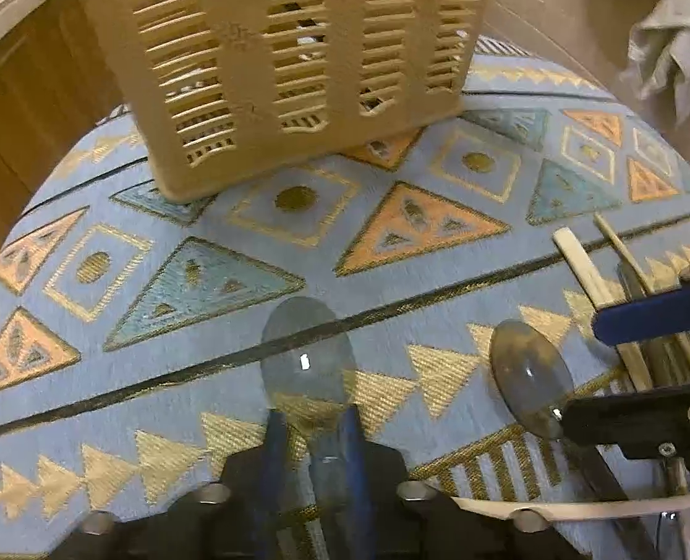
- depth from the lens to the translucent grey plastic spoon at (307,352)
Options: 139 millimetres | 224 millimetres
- 139 millimetres
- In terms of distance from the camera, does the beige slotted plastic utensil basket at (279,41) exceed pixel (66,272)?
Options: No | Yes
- No
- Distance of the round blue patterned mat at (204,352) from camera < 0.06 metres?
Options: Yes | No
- No
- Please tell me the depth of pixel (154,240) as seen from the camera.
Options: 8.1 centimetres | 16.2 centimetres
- 16.2 centimetres
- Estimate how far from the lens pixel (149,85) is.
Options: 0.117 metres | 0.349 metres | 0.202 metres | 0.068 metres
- 0.117 metres
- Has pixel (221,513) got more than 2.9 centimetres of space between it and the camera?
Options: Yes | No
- Yes
